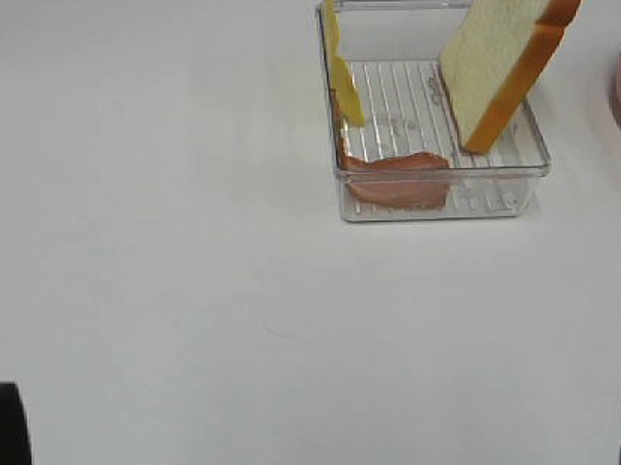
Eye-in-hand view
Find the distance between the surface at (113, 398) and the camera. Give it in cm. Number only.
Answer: 39
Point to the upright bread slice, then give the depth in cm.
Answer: (509, 38), 48 centimetres
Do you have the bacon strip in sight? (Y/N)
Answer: Y.
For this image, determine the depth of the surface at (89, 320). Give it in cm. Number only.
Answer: 42
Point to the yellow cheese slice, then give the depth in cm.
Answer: (341, 68), 52 centimetres
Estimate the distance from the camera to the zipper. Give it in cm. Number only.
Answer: No zipper visible.
